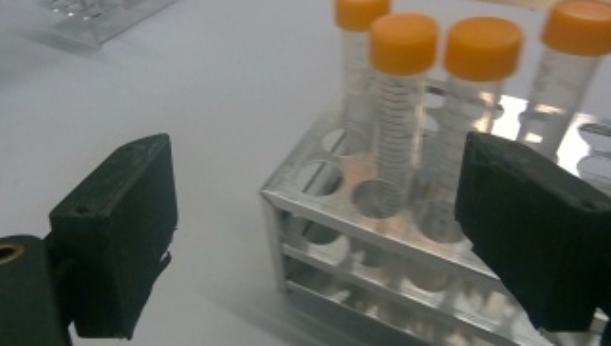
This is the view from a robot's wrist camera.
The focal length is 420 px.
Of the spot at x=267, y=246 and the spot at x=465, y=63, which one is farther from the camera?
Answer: The spot at x=267, y=246.
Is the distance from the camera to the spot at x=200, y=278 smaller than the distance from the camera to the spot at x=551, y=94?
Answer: No.
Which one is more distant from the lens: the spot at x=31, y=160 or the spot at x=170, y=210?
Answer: The spot at x=31, y=160.
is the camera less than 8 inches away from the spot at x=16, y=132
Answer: No.
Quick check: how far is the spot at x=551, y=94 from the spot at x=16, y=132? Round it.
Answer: 14 inches.
